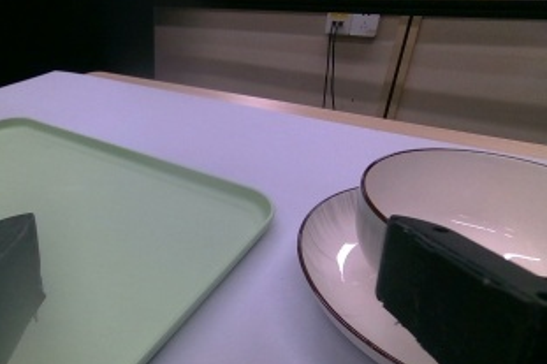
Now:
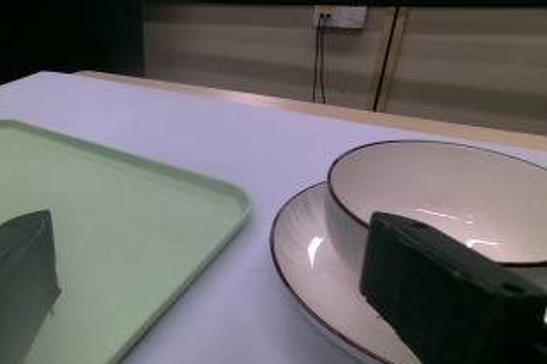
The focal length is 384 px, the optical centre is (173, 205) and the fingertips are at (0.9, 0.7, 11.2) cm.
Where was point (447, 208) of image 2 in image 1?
[486, 220]
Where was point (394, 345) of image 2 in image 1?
[420, 355]
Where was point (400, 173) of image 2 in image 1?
[435, 181]
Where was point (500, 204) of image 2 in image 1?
[544, 218]
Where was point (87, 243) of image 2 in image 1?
[100, 245]
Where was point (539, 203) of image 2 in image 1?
out of view
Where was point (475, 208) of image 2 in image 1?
[516, 220]
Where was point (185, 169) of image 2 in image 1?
[204, 173]
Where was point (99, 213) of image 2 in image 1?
[113, 215]
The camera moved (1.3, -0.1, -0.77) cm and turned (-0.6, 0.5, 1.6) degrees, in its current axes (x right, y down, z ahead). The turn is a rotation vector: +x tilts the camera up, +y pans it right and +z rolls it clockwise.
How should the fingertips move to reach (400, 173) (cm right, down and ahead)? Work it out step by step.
Same point in image 1: (435, 181)
Lens distortion: small
Corrected for the turn = (435, 181) rotated by (0.6, -0.5, -1.6) degrees = (430, 170)
Parallax in x = 430 − 400 = 30 px
Pixels from centre = 430 − 173 = 257 px
Depth = (focal length × move right − pixels from centre × move ahead) / parallax = (384 × 1.3 − 257 × (-0.77)) / 30 = (499.2 − (-197.89)) / 30 = 697.09 / 30 = 23.2 cm
Right of the camera = (x − centre x) × depth / focal length = (400 − 173) × 23.2 / 384 = 13.7 cm
Down from the camera = (y − centre y) × depth / focal length = (173 − 205) × 23.2 / 384 = -1.9 cm
Offset = (right, down, depth) − fingertips = (13.7, -1.9, 23.2) − (0.9, 0.7, 11.2) = (12.8, -2.6, 12.0) cm
Is that point where the fingertips would close? no
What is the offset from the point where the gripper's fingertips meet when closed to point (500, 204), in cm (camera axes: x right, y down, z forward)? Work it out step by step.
Same point in image 1: (544, 218)
Lens distortion: small
Corrected for the turn = (544, 218) rotated by (0.6, -0.5, -1.6) degrees = (538, 204)
Parallax in x = 538 − 500 = 38 px
Pixels from centre = 538 − 173 = 365 px
Depth = (focal length × move right − pixels from centre × move ahead) / parallax = (384 × 1.3 − 365 × (-0.77)) / 38 = (499.2 − (-281.05)) / 38 = 780.25 / 38 = 20.5 cm
Right of the camera ≈ 17.7 cm
Down from the camera ≈ 0.0 cm
Offset = (right, down, depth) − fingertips = (17.7, 0.0, 20.5) − (0.9, 0.7, 11.2) = (16.8, -0.7, 9.3) cm
Is that point where the fingertips would close? no
